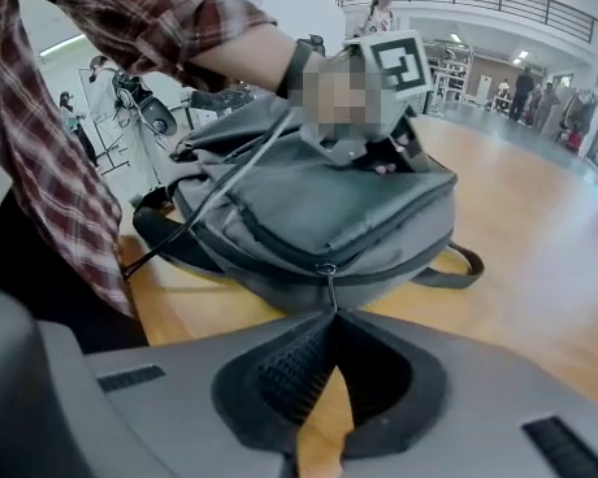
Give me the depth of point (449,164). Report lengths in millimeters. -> 334 mm.
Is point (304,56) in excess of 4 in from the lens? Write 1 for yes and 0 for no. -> 1
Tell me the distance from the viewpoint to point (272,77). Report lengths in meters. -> 0.174 m.
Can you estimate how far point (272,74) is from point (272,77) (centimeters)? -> 0.3 cm.
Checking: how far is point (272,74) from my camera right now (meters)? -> 0.172 m.
